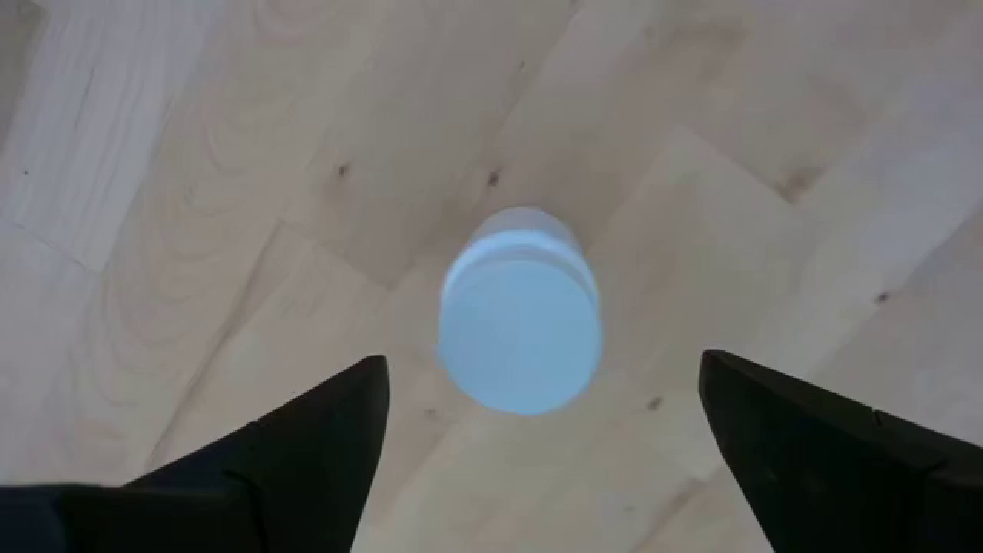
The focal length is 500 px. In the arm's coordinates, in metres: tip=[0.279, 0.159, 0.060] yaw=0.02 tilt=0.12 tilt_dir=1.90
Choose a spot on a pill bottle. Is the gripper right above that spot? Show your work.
Pill bottle: pixel (519, 314)
Spot straight below the gripper: (541, 368)
Offset right in the image ≈ -0.005 m
Offset up in the image ≈ 0.012 m
Image right, in the arm's axes = (cos(yaw), sin(yaw)) = (cos(0.02), sin(0.02)) = (1.000, 0.020)
Image up, in the arm's axes = (-sin(yaw), cos(yaw)) = (-0.020, 1.000)
Move = offset right · image right + offset up · image up = -0.005 · (1.000, 0.020) + 0.012 · (-0.020, 1.000) = (-0.005, 0.012) m
New position = tip + move = (0.279, 0.159) + (-0.005, 0.012) = (0.274, 0.171) m
Length of the move = √((-0.005)² + 0.012²) = 0.013 m
Lined up (within 0.02 m)? 0.013 < 0.02, so yes
